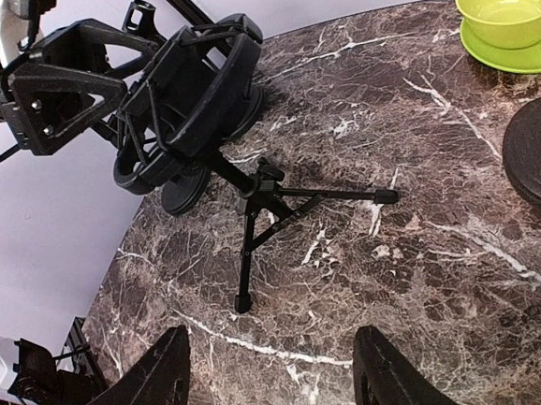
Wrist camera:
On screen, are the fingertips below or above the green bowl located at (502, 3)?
Below.
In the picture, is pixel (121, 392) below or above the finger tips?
Below.
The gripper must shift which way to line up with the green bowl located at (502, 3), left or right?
Right.
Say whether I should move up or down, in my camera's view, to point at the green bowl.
Up.
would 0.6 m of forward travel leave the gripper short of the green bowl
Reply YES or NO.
NO.
